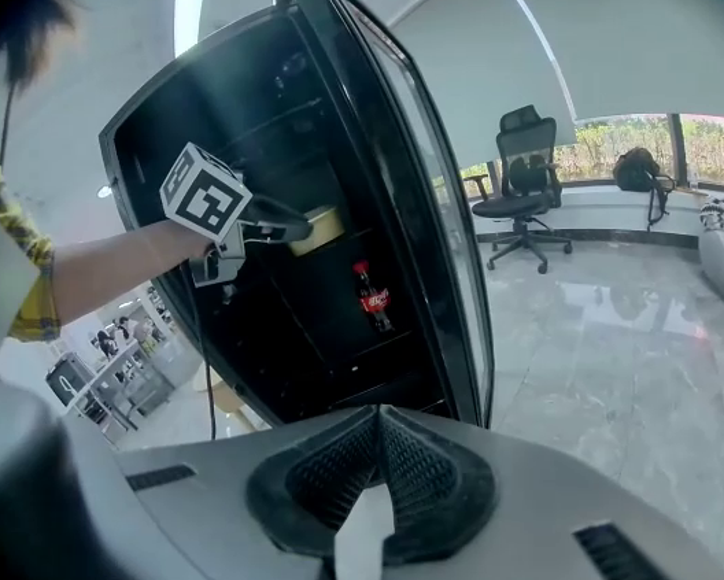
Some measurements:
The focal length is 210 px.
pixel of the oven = Not in the image
real distance the surface at (196, 325) to the fridge door at pixel (407, 195) (cm) = 34.4
distance between the surface at (534, 357) and the surface at (508, 410) (cm) = 26.3
depth at the red-labelled cola bottle (cm) = 38.3
farthest of the surface at (512, 176) and the surface at (549, 377) = surface at (512, 176)
